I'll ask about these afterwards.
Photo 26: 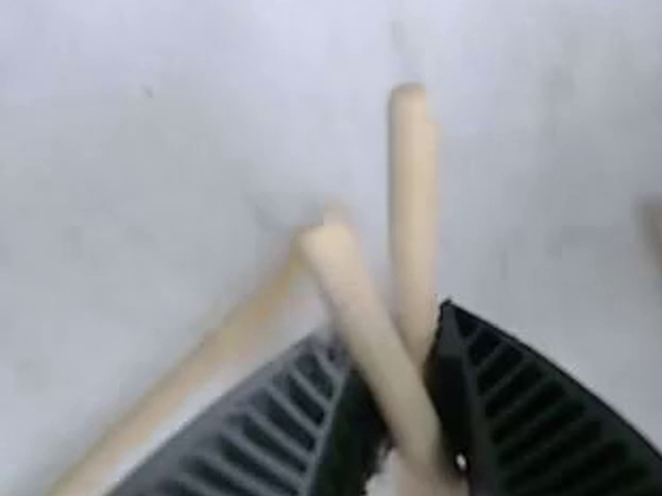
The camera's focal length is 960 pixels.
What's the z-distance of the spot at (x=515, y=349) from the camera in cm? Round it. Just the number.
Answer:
12
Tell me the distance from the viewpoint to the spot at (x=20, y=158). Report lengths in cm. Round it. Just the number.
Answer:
17
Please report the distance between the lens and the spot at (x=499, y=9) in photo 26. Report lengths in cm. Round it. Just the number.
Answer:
15
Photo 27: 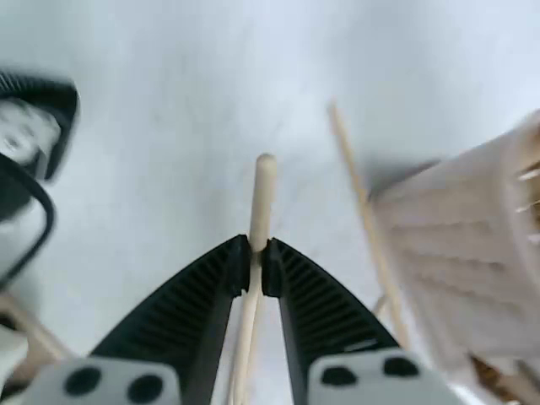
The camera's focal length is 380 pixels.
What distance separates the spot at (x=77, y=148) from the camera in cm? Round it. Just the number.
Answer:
26
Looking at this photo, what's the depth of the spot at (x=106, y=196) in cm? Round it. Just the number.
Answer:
26
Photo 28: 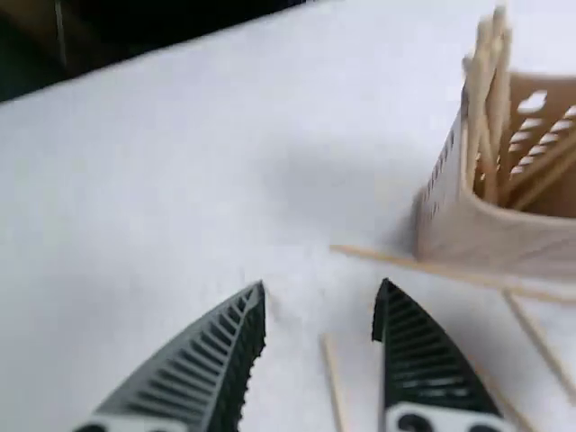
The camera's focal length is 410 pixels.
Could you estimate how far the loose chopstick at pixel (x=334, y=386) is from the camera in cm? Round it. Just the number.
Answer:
30
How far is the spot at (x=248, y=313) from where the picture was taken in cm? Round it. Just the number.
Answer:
11
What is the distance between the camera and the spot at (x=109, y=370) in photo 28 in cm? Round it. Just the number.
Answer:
33
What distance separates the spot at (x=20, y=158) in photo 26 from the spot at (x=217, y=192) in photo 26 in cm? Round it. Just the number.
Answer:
3
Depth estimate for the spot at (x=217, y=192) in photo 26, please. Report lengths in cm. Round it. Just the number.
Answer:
16
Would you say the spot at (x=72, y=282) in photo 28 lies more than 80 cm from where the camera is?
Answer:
no
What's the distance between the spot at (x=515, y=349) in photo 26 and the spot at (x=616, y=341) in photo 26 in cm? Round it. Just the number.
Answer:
5
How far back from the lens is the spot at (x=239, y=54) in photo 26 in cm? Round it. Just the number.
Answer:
16
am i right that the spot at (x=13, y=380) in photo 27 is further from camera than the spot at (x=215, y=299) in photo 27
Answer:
yes
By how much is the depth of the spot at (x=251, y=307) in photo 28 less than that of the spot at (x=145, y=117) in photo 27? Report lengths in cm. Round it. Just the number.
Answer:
14
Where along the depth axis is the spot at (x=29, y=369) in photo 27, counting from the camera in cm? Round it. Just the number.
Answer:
24
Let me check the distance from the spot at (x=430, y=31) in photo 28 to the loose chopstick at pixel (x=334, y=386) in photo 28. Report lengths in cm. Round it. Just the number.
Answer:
33
